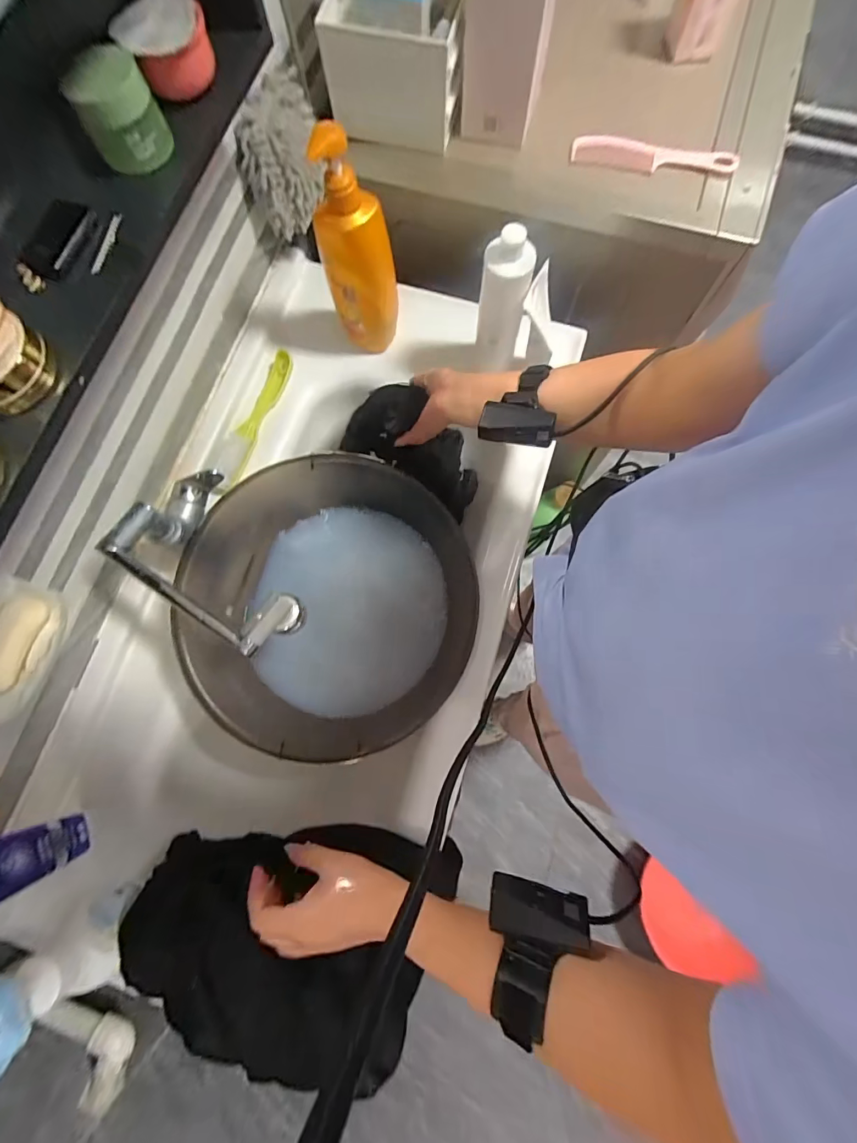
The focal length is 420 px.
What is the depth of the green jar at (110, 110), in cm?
35.2
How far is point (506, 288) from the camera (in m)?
0.549
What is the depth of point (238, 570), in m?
0.505
